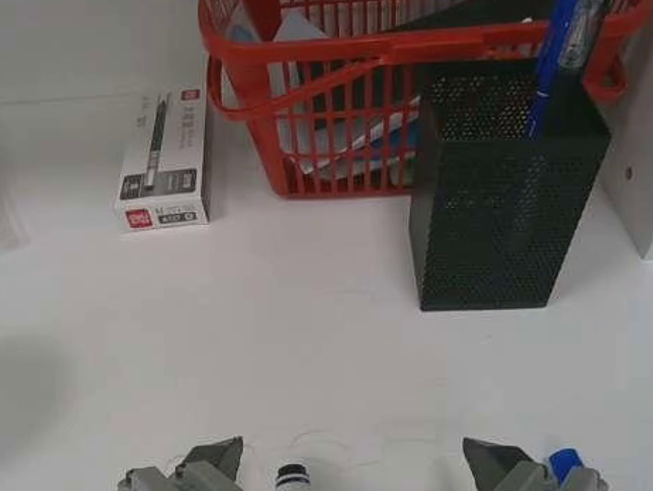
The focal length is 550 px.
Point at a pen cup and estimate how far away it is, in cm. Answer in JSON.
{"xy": [498, 194], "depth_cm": 25.1}
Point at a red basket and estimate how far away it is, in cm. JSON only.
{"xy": [297, 88], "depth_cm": 29.4}
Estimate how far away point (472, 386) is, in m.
0.283
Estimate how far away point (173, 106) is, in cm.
42.6
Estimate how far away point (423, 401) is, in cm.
28.0
